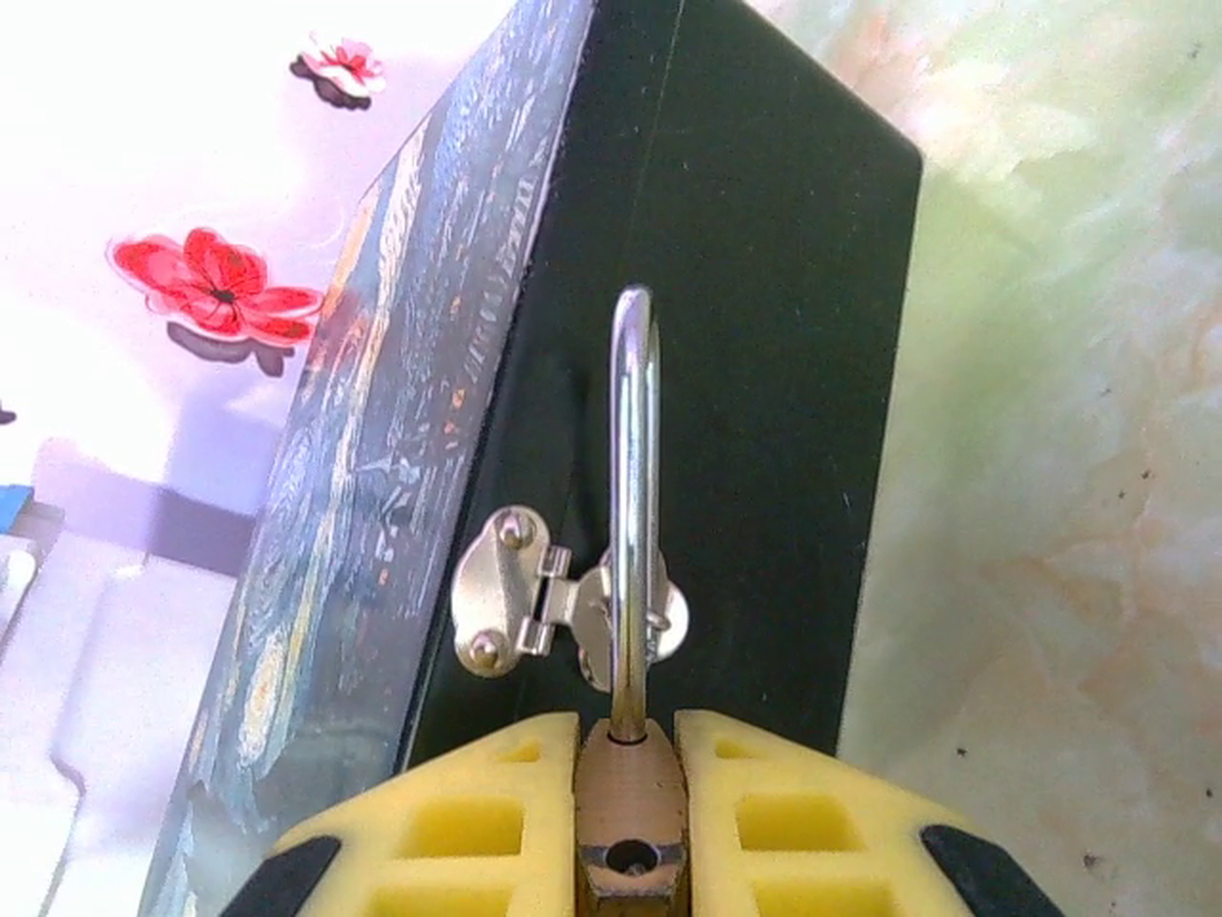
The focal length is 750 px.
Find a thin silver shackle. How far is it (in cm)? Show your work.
Pixel: (634, 335)
Opposite edges: (634, 287), (634, 742)
Span in pixels = 742 - 287 = 455 px
Real span: about 5.0 cm
Distance = focal length * real span / span in pixels = 750 * 5.0 / 455 = 8.2 cm
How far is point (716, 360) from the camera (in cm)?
12.8
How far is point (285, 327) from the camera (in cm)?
48.4
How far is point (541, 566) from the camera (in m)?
0.105
